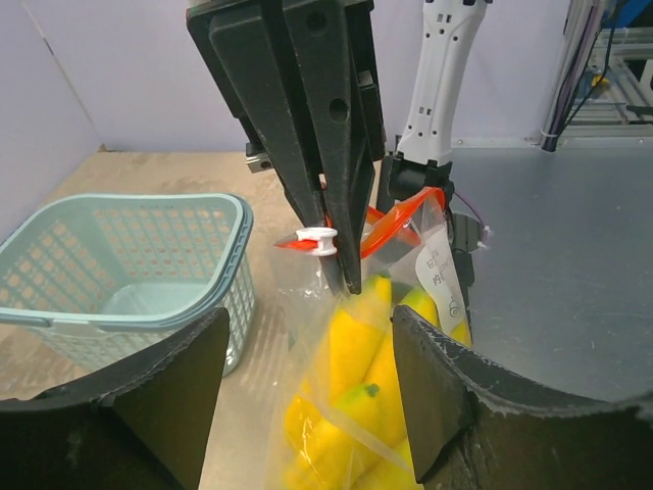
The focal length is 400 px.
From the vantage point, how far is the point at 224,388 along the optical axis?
19.56 inches

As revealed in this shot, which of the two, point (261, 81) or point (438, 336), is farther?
point (261, 81)

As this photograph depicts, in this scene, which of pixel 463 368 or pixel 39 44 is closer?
pixel 463 368

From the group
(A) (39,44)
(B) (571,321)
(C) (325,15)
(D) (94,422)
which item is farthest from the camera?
(A) (39,44)

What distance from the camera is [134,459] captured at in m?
0.07

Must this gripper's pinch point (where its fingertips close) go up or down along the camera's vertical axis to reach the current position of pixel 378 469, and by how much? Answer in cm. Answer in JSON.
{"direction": "down", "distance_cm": 9.5}

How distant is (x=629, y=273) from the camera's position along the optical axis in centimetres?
55.4

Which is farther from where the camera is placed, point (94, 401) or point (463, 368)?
point (463, 368)

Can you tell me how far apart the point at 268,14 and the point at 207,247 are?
0.45 metres

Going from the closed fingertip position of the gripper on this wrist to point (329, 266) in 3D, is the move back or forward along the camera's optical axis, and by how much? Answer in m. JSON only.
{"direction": "forward", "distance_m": 0.023}

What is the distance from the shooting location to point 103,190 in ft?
2.74

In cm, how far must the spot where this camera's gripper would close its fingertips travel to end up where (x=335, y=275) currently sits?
3.2

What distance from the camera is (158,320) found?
36.7 cm

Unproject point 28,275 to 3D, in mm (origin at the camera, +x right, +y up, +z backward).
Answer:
(-372, -33, -481)

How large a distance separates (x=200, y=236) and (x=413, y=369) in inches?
18.86

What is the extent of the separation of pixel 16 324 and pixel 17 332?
25.4cm

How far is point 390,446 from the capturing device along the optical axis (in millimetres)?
214

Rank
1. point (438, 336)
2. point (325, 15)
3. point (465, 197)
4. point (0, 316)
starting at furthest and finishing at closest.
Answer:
point (465, 197) → point (0, 316) → point (325, 15) → point (438, 336)

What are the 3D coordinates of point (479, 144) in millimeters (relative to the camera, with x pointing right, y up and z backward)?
(303, 214, -812)

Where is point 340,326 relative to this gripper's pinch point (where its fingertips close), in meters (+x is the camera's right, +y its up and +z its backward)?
(0.013, -0.019, -0.078)

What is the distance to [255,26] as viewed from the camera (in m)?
0.14

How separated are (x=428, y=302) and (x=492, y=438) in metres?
0.17

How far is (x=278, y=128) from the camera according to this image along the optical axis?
0.16 m

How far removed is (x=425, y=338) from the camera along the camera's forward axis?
0.353 feet

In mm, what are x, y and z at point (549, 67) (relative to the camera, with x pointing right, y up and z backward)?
(395, 328, -712)

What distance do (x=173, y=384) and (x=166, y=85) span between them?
0.91m

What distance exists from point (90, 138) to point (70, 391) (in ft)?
3.54
